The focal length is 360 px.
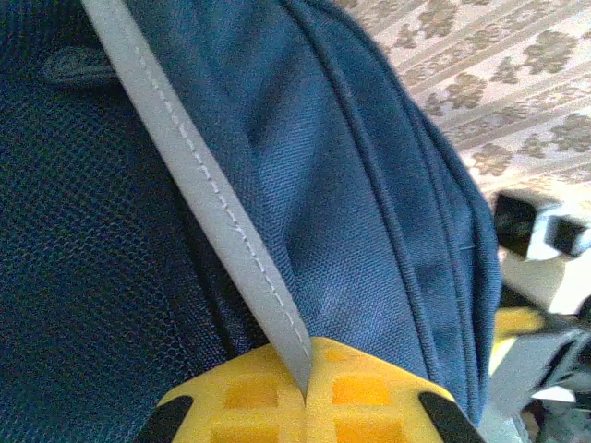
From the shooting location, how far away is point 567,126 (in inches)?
23.56

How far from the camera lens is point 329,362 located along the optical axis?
0.07m

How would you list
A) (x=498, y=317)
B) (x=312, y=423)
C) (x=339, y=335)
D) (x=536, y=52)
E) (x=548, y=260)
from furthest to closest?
(x=536, y=52) → (x=548, y=260) → (x=498, y=317) → (x=339, y=335) → (x=312, y=423)

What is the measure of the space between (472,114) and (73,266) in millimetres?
735

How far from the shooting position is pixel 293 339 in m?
0.07

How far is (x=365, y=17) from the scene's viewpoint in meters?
0.72

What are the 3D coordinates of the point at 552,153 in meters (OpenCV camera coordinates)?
(0.446, -0.120, 0.625)

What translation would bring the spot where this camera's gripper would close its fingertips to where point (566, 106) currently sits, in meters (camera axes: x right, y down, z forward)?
(0.441, -0.225, 0.495)

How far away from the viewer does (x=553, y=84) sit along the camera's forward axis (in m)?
0.59

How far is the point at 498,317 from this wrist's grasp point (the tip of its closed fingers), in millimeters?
149

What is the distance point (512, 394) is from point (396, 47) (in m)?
0.69

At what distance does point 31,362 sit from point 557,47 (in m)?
0.74

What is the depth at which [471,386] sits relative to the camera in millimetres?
129

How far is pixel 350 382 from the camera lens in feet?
0.23

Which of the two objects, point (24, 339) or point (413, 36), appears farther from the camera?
point (413, 36)

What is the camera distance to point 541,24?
56.6 centimetres

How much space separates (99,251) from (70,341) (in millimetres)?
22

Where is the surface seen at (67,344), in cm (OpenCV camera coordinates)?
(-5.5, 2.9, 8.5)

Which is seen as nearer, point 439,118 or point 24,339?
point 24,339

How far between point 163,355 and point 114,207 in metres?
0.04

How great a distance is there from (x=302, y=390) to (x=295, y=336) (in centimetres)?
1.1

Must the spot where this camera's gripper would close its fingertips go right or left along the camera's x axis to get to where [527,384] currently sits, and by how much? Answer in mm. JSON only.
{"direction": "right", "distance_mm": 120}

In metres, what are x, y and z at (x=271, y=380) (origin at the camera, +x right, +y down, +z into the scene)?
(-0.005, 0.031, 0.070)

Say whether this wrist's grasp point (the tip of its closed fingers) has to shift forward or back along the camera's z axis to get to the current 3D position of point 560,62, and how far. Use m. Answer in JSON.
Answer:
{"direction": "forward", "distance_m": 0.476}

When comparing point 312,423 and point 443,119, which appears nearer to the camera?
point 312,423

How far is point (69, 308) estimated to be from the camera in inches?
3.37

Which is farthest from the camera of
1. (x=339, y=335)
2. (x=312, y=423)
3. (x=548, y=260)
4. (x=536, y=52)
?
(x=536, y=52)
